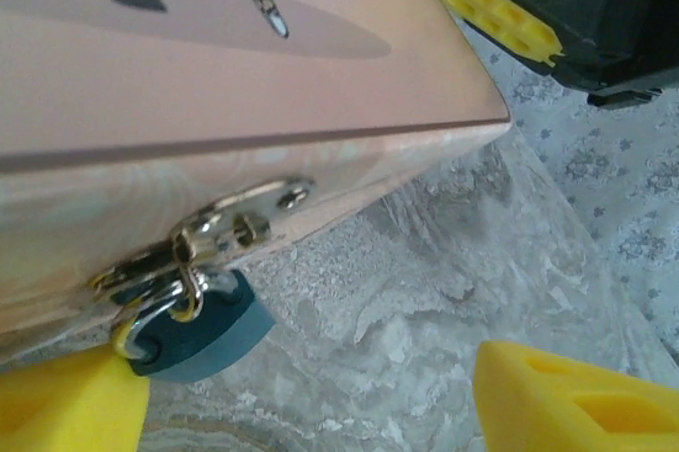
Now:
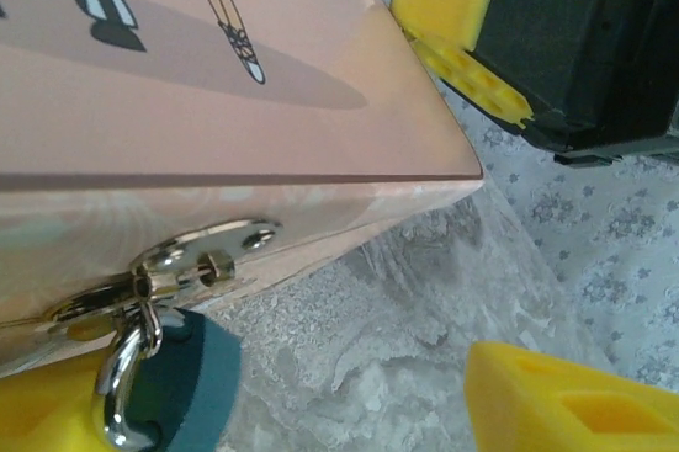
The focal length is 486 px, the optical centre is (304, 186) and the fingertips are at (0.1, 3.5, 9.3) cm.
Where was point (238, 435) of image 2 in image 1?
[259, 383]
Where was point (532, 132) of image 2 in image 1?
[563, 70]
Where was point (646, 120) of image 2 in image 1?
out of view
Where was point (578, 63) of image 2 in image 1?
out of view
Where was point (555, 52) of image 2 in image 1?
out of view
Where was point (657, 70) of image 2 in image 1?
out of view
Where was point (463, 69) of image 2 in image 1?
[486, 4]
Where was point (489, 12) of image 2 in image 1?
out of view
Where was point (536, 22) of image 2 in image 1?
out of view
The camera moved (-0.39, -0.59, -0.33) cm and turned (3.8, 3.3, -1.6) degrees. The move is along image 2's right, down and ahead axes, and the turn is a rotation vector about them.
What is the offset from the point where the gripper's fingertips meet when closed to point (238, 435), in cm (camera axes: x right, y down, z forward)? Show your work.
Match in image 1: (259, 383)
Lens distortion: small
With the camera's turn undone = (259, 383) rotated by (-3.8, -3.3, 1.6) degrees = (223, 421)
Shift in x = 223 - 238 = -15 px
Pixels from centre = 223 - 304 = -81 px
Depth = (focal length · move right - pixels from centre · move ahead) / shift = (486 · (-0.39) - (-81) · (-0.33)) / (-15) = (-189.54 - 26.73) / (-15) = -216.27 / (-15) = 14.4 cm
Right of the camera = (x - centre x) · depth / focal length = (238 - 304) · 14.4 / 486 = -2.0 cm
Down from the camera = (y - centre y) · depth / focal length = (435 - 186) · 14.4 / 486 = 7.4 cm
From the fingertips = (right, down, depth) - fingertips = (-2.0, 7.4, 14.4) - (0.1, 3.5, 9.3) = (-2.1, 3.9, 5.1) cm
Between the fingers? no
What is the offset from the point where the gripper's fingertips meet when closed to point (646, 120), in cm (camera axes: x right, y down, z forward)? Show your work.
Match in image 1: out of view, so can't triangulate
Depth by eye ≈ 13.4 cm
Right of the camera ≈ 9.6 cm
Down from the camera ≈ -1.9 cm
From the fingertips = (right, down, depth) - fingertips = (9.6, -1.9, 13.4) - (0.1, 3.5, 9.3) = (9.5, -5.4, 4.1) cm
Between the fingers? no
